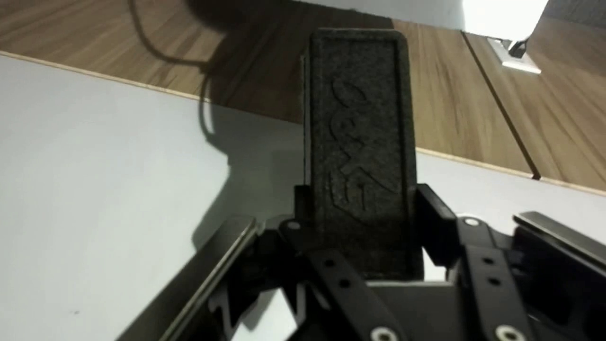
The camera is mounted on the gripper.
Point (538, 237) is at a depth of 0.11 m.
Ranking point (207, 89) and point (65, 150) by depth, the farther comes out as point (207, 89).
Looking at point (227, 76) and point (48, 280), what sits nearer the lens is point (48, 280).
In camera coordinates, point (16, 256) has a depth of 0.29 m.
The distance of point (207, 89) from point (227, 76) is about 0.05 m.
